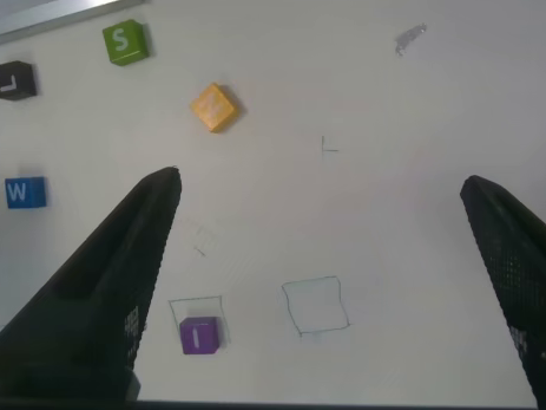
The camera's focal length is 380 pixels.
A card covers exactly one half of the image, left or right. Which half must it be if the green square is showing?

right

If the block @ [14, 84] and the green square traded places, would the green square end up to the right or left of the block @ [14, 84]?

left

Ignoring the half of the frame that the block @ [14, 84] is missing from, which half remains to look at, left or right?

left

